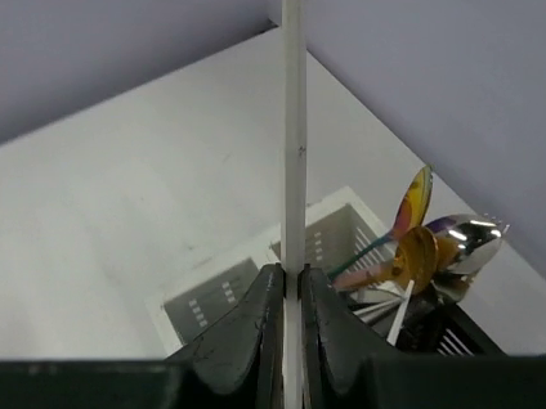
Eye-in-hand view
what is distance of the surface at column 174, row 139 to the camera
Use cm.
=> 65.8 cm or so.
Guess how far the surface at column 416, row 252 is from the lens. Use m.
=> That's 0.330 m.
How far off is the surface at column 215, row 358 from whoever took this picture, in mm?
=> 80 mm, roughly.
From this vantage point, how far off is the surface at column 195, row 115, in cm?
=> It's roughly 68.2 cm from the lens.
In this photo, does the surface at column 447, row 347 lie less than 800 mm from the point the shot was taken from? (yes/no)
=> yes
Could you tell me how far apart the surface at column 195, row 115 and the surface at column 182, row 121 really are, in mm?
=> About 19 mm.
